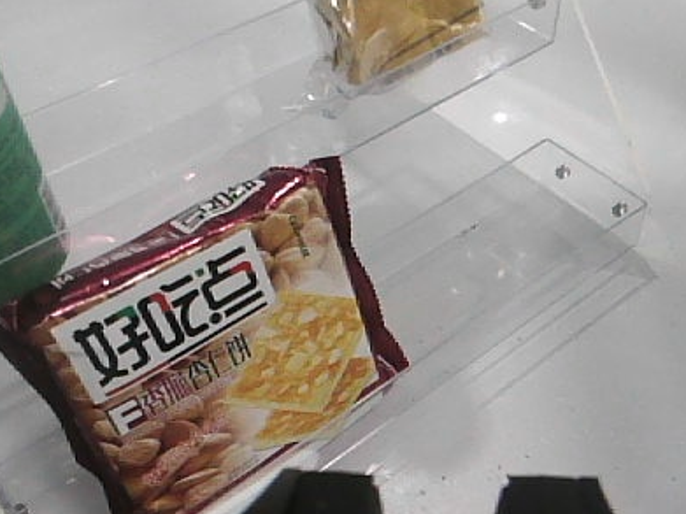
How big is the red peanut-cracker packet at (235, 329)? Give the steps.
True size ≈ 13.5 cm
Opposite edges: (66, 432), (356, 257)
Size in the image = √((356 − 66)² + (432 − 257)²) = 339 px
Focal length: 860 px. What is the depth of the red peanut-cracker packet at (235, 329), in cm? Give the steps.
Depth = focal length × true size / size in the image = 860 × 13.5 / 339 = 34.2 cm
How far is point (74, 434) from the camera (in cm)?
32.2
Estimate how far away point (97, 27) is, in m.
0.650
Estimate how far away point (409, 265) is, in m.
0.488
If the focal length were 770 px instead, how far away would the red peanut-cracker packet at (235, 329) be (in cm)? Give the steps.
Depth = focal length × true size / size in the image = 770 × 13.5 / 339 = 30.7 cm
